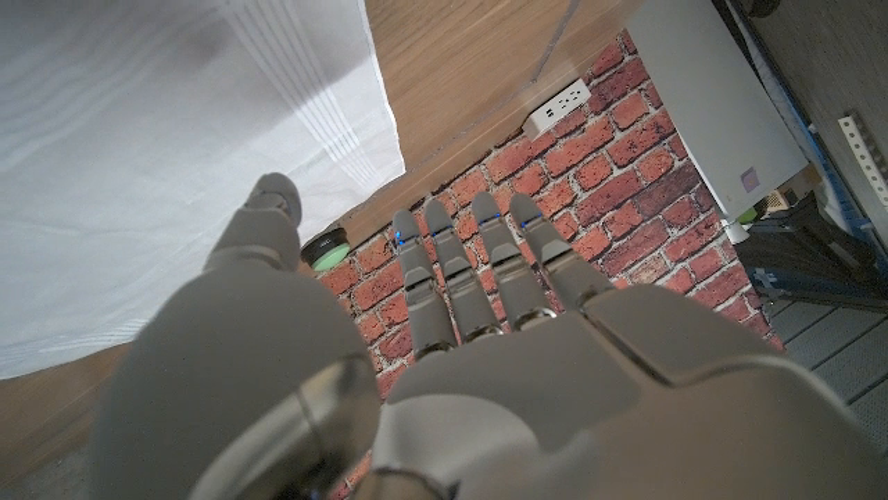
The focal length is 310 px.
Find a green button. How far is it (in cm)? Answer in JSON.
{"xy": [329, 253], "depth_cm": 52.0}
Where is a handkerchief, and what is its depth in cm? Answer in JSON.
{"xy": [167, 153], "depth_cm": 17.4}
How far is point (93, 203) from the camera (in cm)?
17.3
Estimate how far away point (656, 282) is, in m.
0.79
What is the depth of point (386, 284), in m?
0.78
